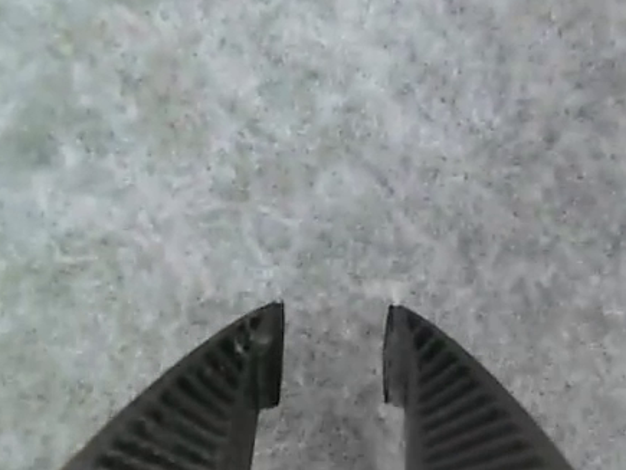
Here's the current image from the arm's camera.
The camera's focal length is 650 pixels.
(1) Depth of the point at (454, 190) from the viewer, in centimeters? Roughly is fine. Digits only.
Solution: 15
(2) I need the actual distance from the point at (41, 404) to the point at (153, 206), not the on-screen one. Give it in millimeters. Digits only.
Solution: 44
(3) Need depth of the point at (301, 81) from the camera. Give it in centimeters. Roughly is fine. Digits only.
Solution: 14
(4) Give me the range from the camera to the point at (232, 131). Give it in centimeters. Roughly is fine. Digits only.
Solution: 14
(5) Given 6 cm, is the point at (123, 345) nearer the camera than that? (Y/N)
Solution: N.
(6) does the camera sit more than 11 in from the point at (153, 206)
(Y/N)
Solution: N.
